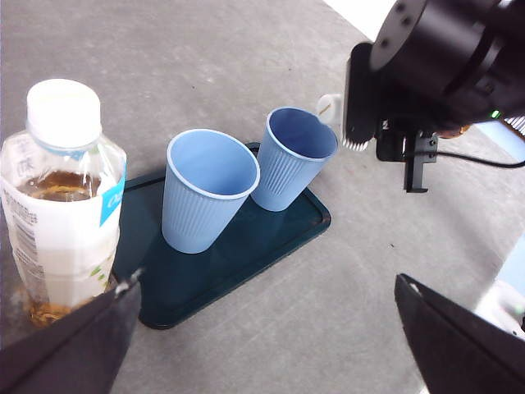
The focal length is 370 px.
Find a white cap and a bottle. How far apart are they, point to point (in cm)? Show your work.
White cap: at (62, 106), depth ≈ 17.2 cm
Bottle: at (62, 171), depth ≈ 18.8 cm
Offset in the image plane ≈ 3.0 cm
Depth offset = 18.8 − 17.2 = 1.6 cm
Distance = √(offset in the image plane² + depth offset²) = √(3.0² + 1.6²) = 3.4 cm
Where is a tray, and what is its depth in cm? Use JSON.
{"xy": [181, 283], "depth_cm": 36.5}
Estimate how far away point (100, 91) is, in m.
0.497
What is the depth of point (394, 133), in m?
0.311
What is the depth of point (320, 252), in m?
0.461
